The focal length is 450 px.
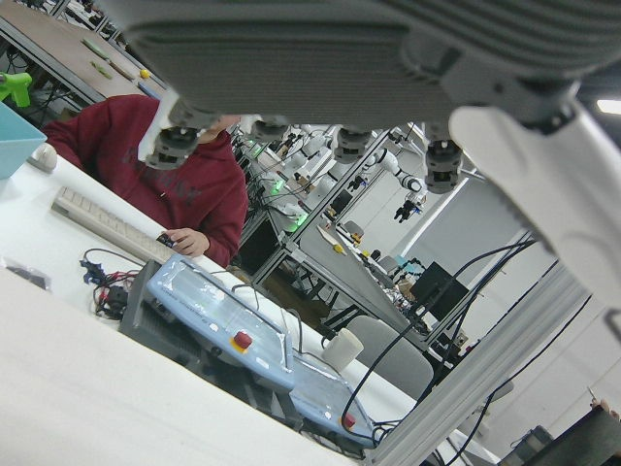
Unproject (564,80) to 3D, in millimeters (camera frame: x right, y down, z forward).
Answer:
(44, -26, 78)

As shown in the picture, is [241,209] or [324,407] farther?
[241,209]

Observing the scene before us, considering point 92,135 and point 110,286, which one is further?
point 92,135

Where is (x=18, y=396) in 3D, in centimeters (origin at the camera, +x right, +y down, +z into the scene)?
(-25.5, 14.4, 38.9)

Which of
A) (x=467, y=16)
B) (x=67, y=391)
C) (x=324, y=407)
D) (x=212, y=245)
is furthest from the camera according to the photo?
(x=212, y=245)

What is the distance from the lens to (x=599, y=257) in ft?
0.303

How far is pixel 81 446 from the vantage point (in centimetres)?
39.4

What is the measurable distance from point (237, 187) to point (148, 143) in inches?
52.22

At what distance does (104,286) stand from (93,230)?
198 mm

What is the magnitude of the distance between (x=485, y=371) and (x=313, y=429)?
1.156ft

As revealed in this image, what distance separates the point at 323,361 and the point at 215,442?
74.5 centimetres

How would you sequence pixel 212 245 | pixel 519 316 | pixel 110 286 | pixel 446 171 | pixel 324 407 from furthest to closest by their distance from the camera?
pixel 212 245
pixel 324 407
pixel 110 286
pixel 519 316
pixel 446 171

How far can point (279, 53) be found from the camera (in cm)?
9.1

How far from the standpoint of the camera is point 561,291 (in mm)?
644

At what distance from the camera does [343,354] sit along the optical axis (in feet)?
4.134

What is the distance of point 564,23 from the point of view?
0.231ft

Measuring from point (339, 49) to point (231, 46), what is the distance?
22mm

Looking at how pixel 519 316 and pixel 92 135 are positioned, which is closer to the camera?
pixel 519 316

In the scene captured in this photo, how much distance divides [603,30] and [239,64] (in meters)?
0.067

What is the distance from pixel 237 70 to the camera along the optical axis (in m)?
0.097

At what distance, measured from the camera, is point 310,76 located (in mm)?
97

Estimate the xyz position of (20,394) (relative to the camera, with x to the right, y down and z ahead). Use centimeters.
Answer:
(-25.6, 14.4, 39.2)

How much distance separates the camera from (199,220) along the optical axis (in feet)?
4.709
